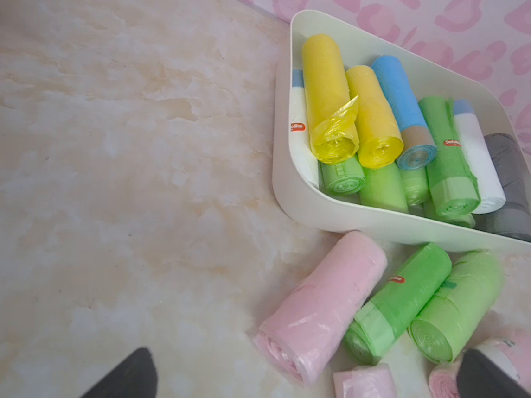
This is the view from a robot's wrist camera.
A gripper closing on the pale pink roll @ [298, 337] needs an opening of about 5.2 centimetres.
The longest side of the pale pink roll @ [298, 337] is approximately 13.6 centimetres.
The distance from the camera to the storage box is 29.4 centimetres.
A straight line from the storage box @ [335, 216] to the blue roll @ [419, 152] would be 12.8 centimetres long.
The estimated depth of the blue roll @ [419, 152] from the camera is 34.7 centimetres.
The camera sees the pale pink roll @ [298, 337] at a depth of 23.6 centimetres.
